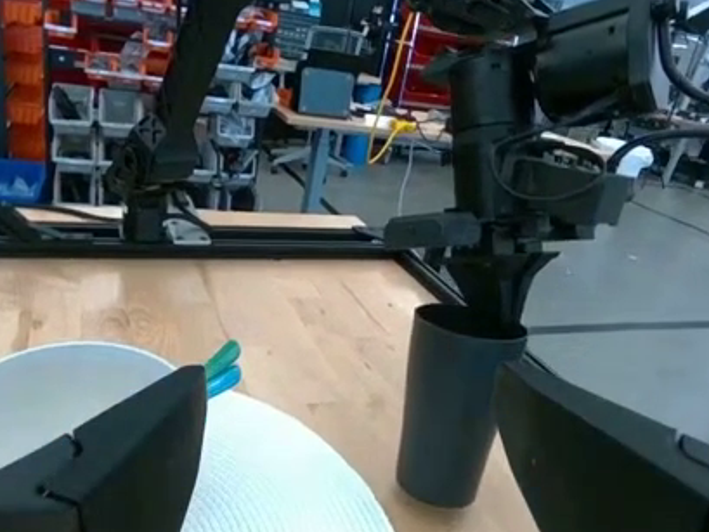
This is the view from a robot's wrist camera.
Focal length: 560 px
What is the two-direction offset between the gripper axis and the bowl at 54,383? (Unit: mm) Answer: The gripper should go 179 millimetres left and 145 millimetres down.
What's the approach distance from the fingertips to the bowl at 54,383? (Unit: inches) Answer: 9.8 inches from the fingertips.
